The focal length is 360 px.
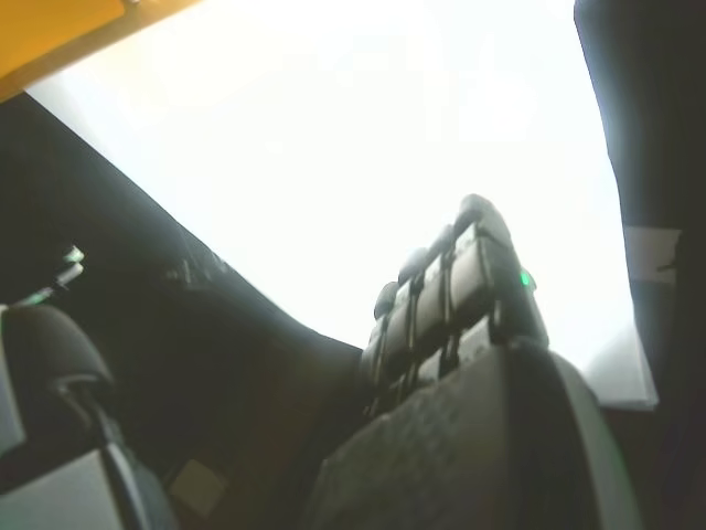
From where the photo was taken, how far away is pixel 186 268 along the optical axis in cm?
59.3

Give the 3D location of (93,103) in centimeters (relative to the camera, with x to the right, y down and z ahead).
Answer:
(-35.9, -22.6, 45.0)

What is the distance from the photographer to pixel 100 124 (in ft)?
1.541

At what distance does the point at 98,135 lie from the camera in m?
0.480

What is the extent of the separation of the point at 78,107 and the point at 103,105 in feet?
0.107

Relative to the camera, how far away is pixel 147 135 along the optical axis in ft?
1.589

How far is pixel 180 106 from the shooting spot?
1.507 feet

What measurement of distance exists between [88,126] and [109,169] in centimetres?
6.0

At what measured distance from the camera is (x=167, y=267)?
1.890 ft

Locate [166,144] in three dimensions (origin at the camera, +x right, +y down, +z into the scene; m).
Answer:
(-0.288, -0.189, 0.493)

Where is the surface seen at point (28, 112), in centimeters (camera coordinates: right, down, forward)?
(-43.8, -21.4, 44.1)

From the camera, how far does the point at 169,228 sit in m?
0.572

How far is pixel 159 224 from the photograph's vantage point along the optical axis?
56.3 centimetres

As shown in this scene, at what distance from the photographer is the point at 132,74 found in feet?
1.412
